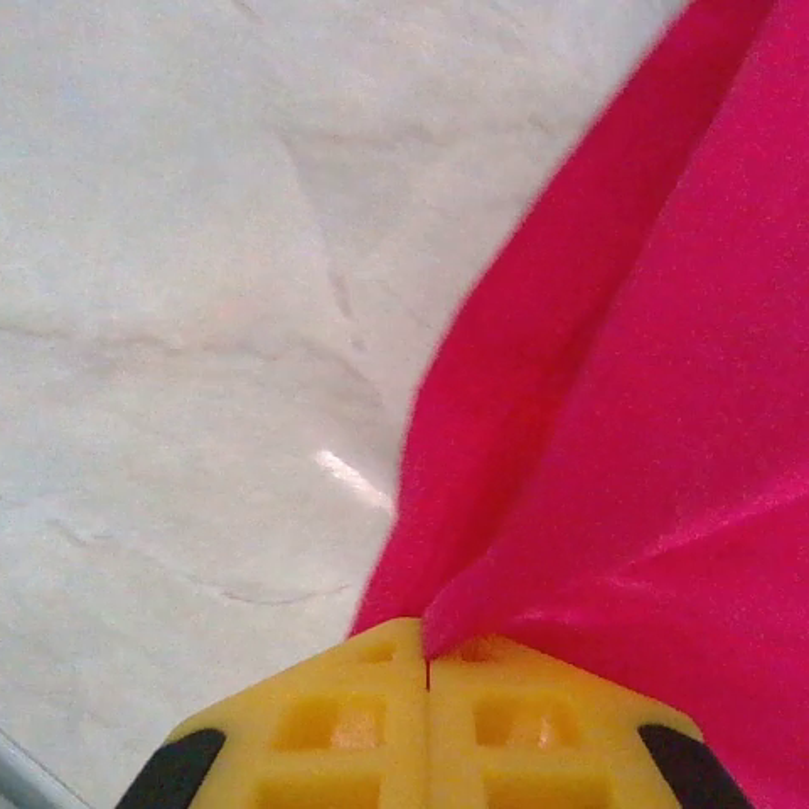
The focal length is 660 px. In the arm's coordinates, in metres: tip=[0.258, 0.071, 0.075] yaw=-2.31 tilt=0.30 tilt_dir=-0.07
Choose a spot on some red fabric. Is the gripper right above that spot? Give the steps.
Red fabric: pixel (737, 422)
Spot straight below the gripper: (472, 520)
Offset right in the picture ≈ 0.050 m
Offset up in the picture ≈ 0.024 m
Picture right, in the arm's axes = (cos(yaw), sin(yaw)) = (cos(-2.31), sin(-2.31)) = (-0.674, -0.739)
Picture up, in the arm's axes = (-sin(yaw), cos(yaw)) = (0.739, -0.674)
Move = offset right · picture right + offset up · picture up = 0.050 · (-0.674, -0.739) + 0.024 · (0.739, -0.674) = (-0.016, -0.053) m
Goal = tip + move = (0.258, 0.071) + (-0.016, -0.053) = (0.242, 0.018) m
Distance to move = √((-0.016)² + (-0.053)²) = 0.055 m
Lined up (within 0.02 m)? 0.055 ≥ 0.02, so no
